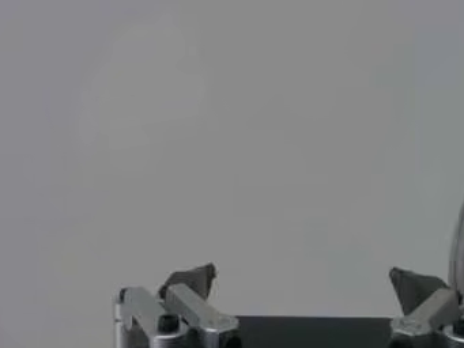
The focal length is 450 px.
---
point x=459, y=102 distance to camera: 0.55 meters
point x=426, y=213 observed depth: 0.57 meters
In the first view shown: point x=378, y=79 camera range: 0.56 meters
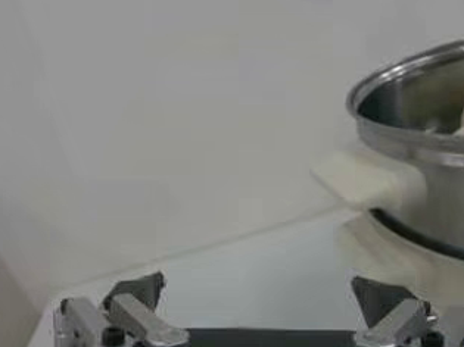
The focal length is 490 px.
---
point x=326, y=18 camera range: 0.59 meters
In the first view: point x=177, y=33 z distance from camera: 0.58 meters
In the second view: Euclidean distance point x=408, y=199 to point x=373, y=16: 0.38 meters
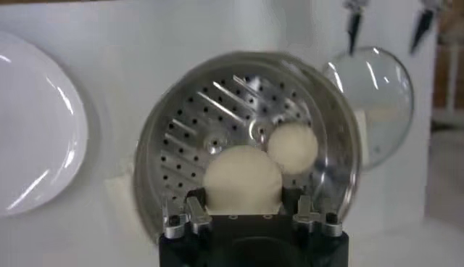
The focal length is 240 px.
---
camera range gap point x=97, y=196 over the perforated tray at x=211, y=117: 0.12 meters
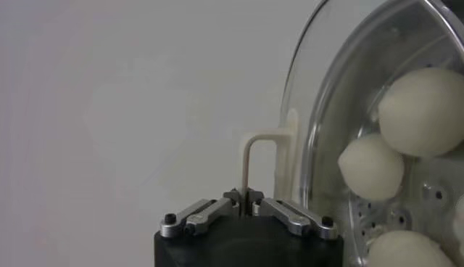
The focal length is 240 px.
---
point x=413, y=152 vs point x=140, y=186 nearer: Point x=413, y=152
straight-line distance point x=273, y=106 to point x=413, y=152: 0.31 meters
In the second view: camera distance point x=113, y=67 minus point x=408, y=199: 0.31 meters
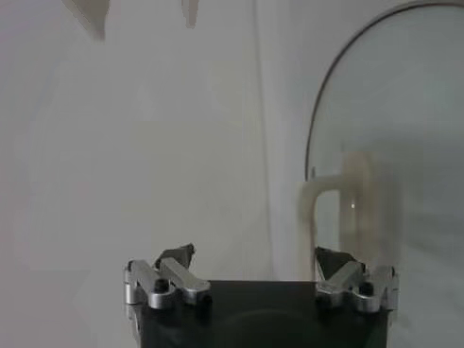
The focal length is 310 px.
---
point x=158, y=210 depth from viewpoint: 0.53 meters
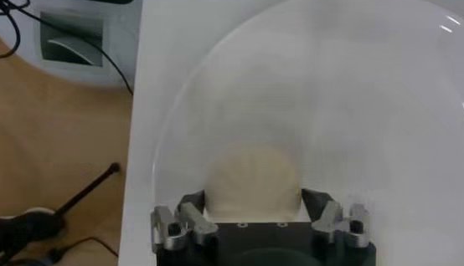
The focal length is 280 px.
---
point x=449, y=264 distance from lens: 0.23 meters
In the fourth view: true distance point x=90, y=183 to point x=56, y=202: 0.08 meters
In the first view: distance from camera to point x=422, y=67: 0.55 meters
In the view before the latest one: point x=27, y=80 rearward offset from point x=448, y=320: 0.27 meters
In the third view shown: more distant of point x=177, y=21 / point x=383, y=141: Point x=383, y=141
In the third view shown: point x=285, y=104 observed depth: 0.36 meters
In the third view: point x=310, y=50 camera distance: 0.52 meters
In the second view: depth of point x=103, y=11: 0.57 meters
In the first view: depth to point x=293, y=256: 0.59 meters
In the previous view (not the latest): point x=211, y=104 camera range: 0.51 meters
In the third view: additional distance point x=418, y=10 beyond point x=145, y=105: 0.10 meters
